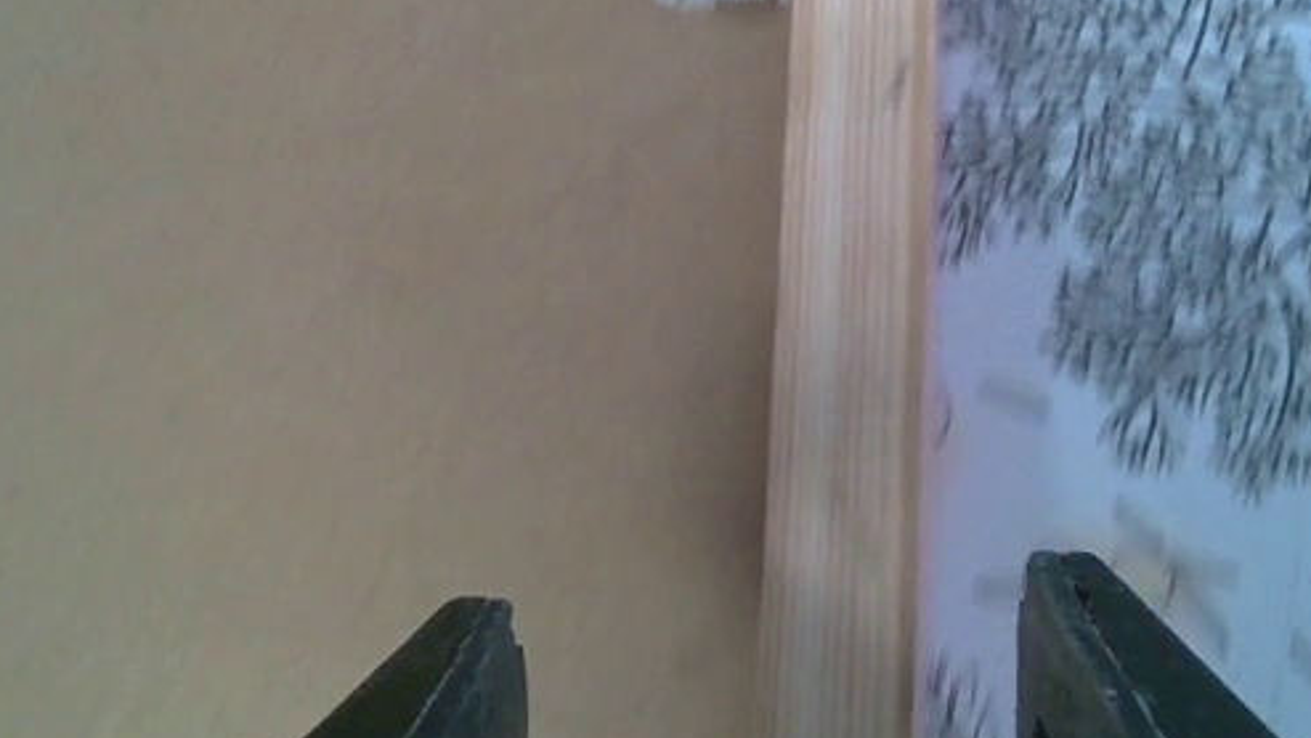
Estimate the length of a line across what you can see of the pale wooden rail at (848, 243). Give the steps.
True span ≈ 1.6 cm
Edge pixels: (783, 241), (928, 247)
Span in pixels = √((928 − 783)² + (247 − 241)²) = 145 px
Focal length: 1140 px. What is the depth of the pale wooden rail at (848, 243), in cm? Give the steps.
Distance from the camera = focal length × true span ÷ span in pixels = 1140 × 1.6 ÷ 145 = 12.6 cm
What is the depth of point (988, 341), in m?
0.129
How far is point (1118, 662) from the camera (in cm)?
7.9
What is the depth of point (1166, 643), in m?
0.081
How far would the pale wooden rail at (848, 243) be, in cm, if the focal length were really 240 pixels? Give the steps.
Distance from the camera = focal length × true span ÷ span in pixels = 240 × 1.6 ÷ 145 = 2.6 cm
